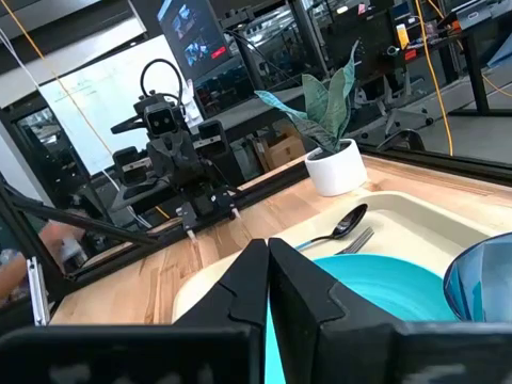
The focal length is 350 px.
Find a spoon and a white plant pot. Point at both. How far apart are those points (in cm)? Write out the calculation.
Spoon: pixel (352, 219), depth ≈ 48.1 cm
White plant pot: pixel (338, 174), depth ≈ 60.4 cm
Difference in the image plane ≈ 7.0 cm
Depth difference = 60.4 - 48.1 = 12.3 cm
Distance = √(difference in the image plane² + depth difference²) = √(7.0² + 12.3²) = 14.2 cm
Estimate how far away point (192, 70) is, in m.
1.375
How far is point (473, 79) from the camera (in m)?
2.836
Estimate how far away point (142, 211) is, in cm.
108.7
